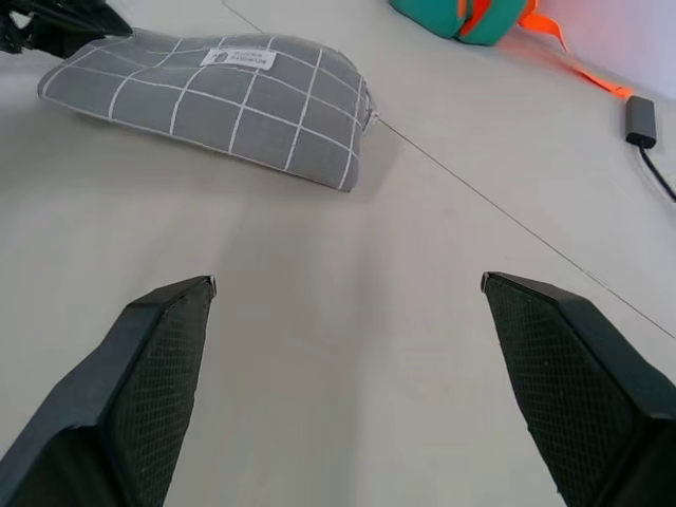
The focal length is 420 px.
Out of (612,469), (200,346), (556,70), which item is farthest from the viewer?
(556,70)

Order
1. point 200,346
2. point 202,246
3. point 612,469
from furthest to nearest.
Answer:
point 202,246 > point 200,346 > point 612,469

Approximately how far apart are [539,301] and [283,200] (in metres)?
0.219

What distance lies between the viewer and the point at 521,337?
85 millimetres

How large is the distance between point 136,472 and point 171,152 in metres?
0.263

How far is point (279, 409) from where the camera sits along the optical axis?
0.184 metres

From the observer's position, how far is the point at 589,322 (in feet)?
0.228

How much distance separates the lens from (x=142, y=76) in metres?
0.266

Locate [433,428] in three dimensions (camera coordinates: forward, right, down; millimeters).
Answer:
(183, 44, 77)

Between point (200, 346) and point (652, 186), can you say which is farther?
point (652, 186)

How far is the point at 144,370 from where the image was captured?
0.065m

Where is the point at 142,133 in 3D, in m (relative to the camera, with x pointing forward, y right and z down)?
(0.297, -0.137, -0.087)

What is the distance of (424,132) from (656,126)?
0.283m

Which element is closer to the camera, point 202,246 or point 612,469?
point 612,469

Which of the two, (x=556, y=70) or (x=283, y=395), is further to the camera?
(x=556, y=70)

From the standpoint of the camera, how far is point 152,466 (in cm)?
6.7

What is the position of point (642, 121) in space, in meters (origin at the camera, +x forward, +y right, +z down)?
(0.430, 0.322, -0.138)

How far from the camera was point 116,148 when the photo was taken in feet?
0.919

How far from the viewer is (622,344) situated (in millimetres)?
65

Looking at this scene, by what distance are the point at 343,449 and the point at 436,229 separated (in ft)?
0.529

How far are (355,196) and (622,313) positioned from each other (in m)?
0.183

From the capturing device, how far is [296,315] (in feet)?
0.719

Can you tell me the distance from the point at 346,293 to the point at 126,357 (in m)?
0.174
